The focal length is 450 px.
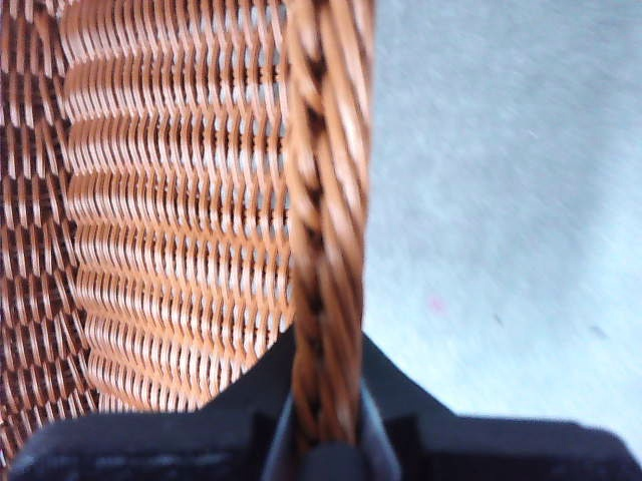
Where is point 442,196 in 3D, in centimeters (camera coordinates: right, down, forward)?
(7.2, -2.7, 28.7)

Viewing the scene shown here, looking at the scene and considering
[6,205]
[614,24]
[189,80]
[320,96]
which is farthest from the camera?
[614,24]

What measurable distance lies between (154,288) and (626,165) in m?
0.257

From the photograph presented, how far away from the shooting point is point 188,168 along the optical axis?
0.641 feet

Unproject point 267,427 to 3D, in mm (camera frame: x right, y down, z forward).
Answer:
(-9, 26, 64)

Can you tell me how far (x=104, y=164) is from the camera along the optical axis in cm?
22.1

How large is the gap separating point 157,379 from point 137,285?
46 millimetres

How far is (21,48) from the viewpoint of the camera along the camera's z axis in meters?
0.219

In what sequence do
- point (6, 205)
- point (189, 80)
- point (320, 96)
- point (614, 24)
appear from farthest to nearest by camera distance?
point (614, 24) → point (6, 205) → point (189, 80) → point (320, 96)

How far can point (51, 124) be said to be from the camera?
231 millimetres

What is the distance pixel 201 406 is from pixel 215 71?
14.4cm

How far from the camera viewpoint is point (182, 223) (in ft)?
0.660

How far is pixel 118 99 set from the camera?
0.211m

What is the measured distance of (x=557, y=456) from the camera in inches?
2.11

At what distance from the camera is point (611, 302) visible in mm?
258

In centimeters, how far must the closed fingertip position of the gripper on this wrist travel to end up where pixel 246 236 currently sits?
6.6

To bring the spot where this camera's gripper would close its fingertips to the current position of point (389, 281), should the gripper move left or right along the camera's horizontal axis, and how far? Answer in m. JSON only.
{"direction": "right", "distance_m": 0.041}

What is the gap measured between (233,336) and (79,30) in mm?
163

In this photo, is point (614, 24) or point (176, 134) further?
point (614, 24)

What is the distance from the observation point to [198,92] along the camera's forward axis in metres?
0.187

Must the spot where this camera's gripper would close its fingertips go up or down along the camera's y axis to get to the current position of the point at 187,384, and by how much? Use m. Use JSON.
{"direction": "down", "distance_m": 0.040}

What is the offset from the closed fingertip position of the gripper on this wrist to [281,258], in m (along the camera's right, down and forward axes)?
(-0.018, -0.019, 0.042)

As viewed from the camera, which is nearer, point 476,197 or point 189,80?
point 189,80

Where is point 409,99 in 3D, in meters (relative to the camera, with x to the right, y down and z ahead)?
(0.052, -0.089, 0.290)

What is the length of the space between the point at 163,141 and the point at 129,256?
0.059 metres

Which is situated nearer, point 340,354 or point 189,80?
point 340,354

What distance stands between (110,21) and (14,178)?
0.092 meters
